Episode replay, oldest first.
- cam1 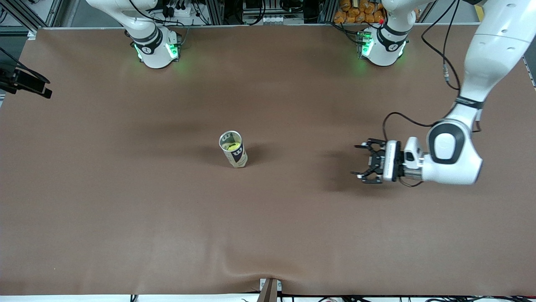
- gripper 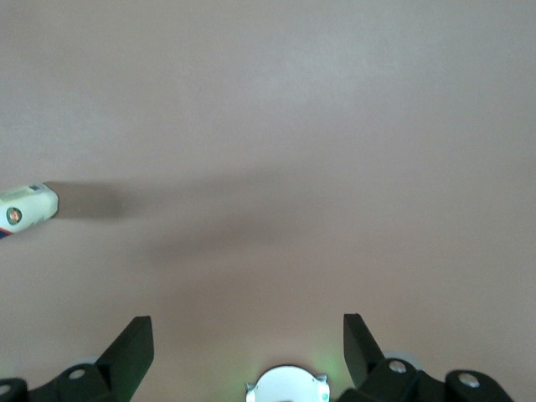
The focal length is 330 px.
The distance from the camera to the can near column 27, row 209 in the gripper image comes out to 534 millimetres.
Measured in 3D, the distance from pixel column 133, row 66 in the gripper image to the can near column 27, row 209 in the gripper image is 301 millimetres.
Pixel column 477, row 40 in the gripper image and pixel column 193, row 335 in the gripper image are 780 millimetres apart.
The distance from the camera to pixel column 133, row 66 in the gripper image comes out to 564 millimetres.
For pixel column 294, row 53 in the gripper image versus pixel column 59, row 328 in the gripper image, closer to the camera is pixel column 294, row 53 in the gripper image.
